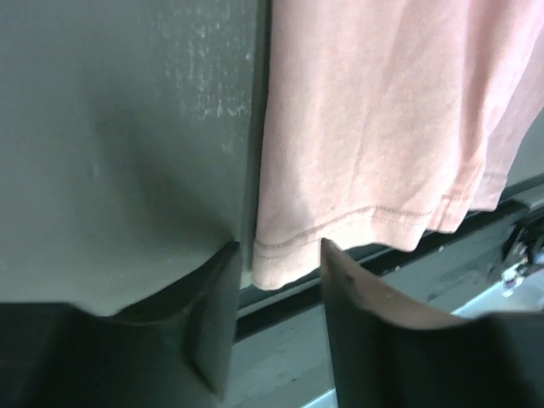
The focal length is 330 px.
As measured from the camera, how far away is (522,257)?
15.38 inches

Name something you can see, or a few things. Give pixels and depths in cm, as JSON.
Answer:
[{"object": "shirt", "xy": [382, 127], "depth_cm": 15.3}]

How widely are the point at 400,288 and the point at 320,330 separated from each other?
0.081 meters

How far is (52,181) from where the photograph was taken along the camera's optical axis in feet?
0.318

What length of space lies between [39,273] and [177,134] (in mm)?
65

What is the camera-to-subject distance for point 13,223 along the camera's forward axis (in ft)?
0.318

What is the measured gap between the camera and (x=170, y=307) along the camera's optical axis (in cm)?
7.4

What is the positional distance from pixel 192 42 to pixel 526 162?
0.302 m

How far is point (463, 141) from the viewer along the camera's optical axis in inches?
7.00

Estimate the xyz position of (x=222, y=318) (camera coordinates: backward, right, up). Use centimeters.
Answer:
(-9.8, -1.6, -3.4)

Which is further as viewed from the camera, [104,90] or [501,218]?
[501,218]

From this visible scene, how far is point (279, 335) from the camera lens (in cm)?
20.7

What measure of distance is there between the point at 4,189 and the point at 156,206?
4.3cm

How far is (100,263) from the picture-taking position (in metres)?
0.119

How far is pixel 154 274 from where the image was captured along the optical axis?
13.4 cm

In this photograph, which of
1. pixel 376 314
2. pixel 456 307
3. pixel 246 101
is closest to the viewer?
pixel 376 314

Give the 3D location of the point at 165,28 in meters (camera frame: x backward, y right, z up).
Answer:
(-0.092, -0.031, 0.049)

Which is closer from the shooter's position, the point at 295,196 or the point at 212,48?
the point at 212,48
